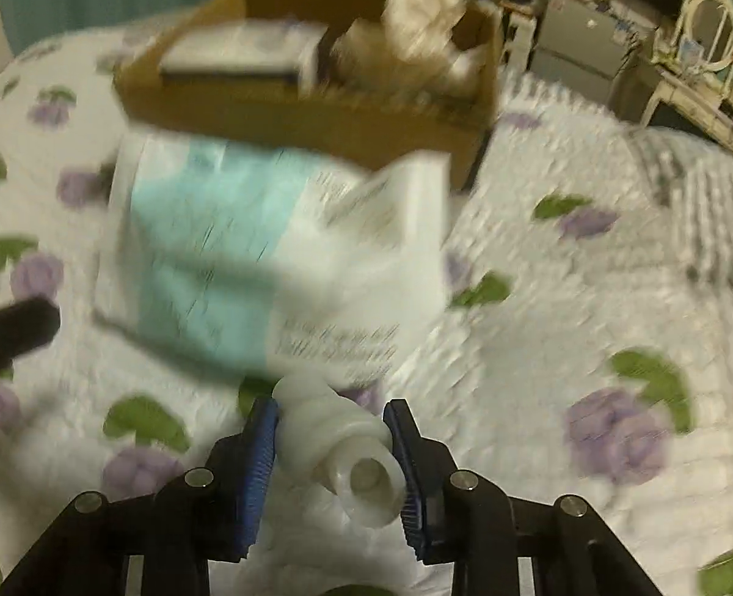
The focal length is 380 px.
> How far away does the spot at pixel <301, 32> sit from the point where this was shot, in centimetres?
15.1 cm.
> Is the small white soft roll at <338, 444> nearer the camera than the spot at pixel <278, 118>, or is it the reverse?
The small white soft roll at <338, 444>.
> In this picture, how far from the camera is the spot at pixel <267, 343>, in centimetres?
14.2 cm.
> what is distance of the spot at pixel <353, 158> to the camera
Use centimetres.
17.4 cm.
> Which is the closer of the two, the spot at pixel <421, 408> or the spot at pixel <439, 98>?
The spot at pixel <421, 408>.
> What's the range from the camera to the spot at pixel <52, 148>, in centimetres?
22.1 cm.
